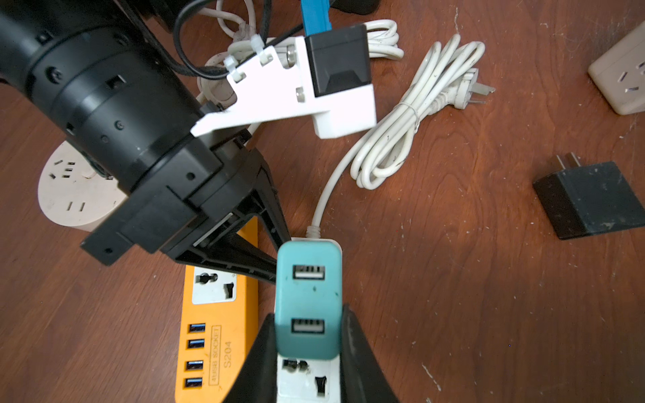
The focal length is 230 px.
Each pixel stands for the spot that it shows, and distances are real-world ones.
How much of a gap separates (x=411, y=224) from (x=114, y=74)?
0.217 meters

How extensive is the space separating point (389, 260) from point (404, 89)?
17.5 centimetres

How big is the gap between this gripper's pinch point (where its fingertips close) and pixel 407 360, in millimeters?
126

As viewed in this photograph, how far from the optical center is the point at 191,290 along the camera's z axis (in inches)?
6.67

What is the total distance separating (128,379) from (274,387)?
203 millimetres

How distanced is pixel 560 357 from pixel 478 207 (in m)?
0.115

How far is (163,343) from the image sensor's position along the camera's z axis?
7.38 inches

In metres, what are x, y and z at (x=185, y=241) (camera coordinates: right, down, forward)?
(-0.064, 0.021, 0.114)

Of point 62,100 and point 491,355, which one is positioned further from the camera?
point 491,355

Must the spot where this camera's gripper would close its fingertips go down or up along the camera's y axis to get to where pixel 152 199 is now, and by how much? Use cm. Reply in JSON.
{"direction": "up", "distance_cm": 5.0}

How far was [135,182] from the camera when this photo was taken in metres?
0.100

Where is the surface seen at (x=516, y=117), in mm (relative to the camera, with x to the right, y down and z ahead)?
(210, -78, 232)

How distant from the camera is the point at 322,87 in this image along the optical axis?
105 mm

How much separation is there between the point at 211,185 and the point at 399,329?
17.3 centimetres

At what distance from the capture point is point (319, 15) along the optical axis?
107 millimetres

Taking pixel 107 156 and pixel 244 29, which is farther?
pixel 244 29

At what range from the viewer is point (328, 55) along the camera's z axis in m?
0.102

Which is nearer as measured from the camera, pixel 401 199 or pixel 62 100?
pixel 62 100

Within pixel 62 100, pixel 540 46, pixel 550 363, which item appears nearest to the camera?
pixel 62 100

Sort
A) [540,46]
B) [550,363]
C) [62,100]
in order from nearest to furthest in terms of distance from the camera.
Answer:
[62,100] < [550,363] < [540,46]

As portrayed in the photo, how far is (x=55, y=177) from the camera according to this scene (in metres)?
0.208

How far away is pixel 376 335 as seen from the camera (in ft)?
0.591

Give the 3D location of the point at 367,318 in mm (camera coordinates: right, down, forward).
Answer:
(44, 92, 184)

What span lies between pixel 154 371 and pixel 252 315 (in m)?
0.093

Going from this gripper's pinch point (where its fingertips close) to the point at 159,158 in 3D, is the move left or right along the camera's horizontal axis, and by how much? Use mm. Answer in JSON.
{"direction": "left", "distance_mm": 68}

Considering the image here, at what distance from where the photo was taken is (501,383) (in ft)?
0.546

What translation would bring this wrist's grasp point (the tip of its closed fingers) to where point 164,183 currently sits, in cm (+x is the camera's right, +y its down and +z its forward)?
(-6.3, -5.7, 0.0)
